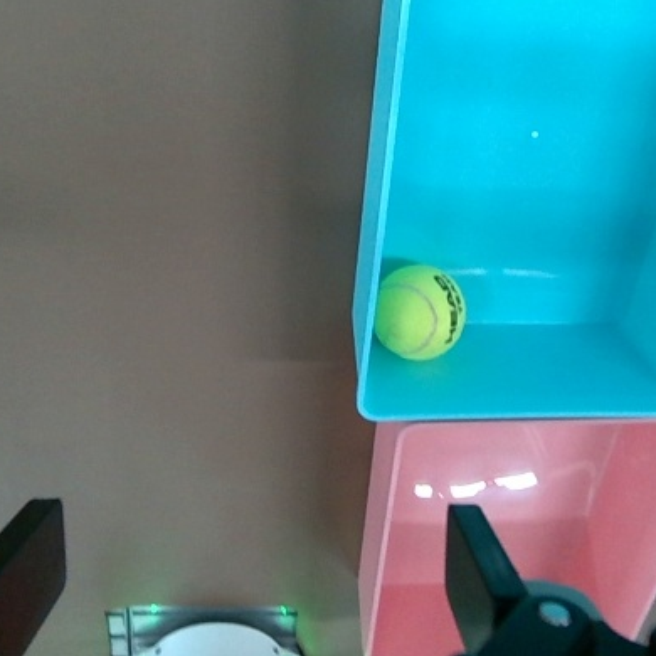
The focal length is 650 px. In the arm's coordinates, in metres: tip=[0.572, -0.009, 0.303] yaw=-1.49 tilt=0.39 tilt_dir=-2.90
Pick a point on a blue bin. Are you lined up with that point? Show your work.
Blue bin: at (608, 86)
Where the gripper would land: (252, 153)
Error right in the image: about 0.234 m
Error up in the image: about 0.040 m
Image right, in the arm's axes = (cos(yaw), sin(yaw)) = (cos(-1.49), sin(-1.49)) = (0.081, -0.997)
Image up, in the arm's axes = (-sin(yaw), cos(yaw)) = (0.997, 0.081)
Move = error right * image right + error up * image up = 0.234 * (0.081, -0.997) + 0.040 * (0.997, 0.081) = (0.059, -0.230) m
Goal = tip + move = (0.572, -0.009) + (0.059, -0.230) = (0.631, -0.239) m
Distance to move = sqrt(0.059^2 + (-0.230)^2) = 0.237 m
Lined up (within 0.02 m)? 0.237 >= 0.02, so no
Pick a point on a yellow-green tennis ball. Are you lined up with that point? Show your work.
Yellow-green tennis ball: at (421, 313)
Where the gripper would land: (252, 153)
Error right in the image: about 0.108 m
Error up in the image: about -0.096 m
Image right, in the arm's axes = (cos(yaw), sin(yaw)) = (cos(-1.49), sin(-1.49)) = (0.081, -0.997)
Image up, in the arm's axes = (-sin(yaw), cos(yaw)) = (0.997, 0.081)
Move = error right * image right + error up * image up = 0.108 * (0.081, -0.997) + (-0.096) * (0.997, 0.081) = (-0.087, -0.115) m
Goal = tip + move = (0.572, -0.009) + (-0.087, -0.115) = (0.485, -0.124) m
Distance to move = sqrt((-0.087)^2 + (-0.115)^2) = 0.144 m
Lined up (within 0.02 m)? 0.144 >= 0.02, so no
